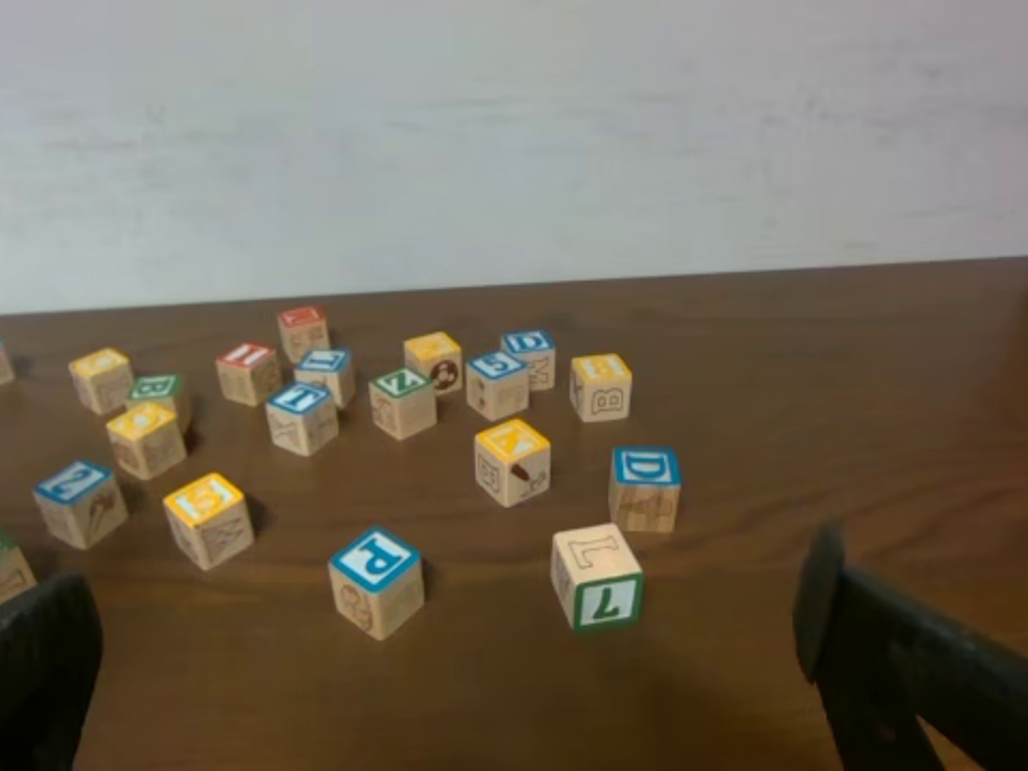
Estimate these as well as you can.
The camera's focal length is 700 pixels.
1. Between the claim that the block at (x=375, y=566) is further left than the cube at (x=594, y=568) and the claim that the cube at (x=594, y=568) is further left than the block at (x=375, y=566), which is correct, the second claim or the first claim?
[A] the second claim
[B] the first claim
[B]
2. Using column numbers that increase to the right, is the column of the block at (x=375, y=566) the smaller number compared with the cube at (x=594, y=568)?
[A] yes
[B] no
[A]
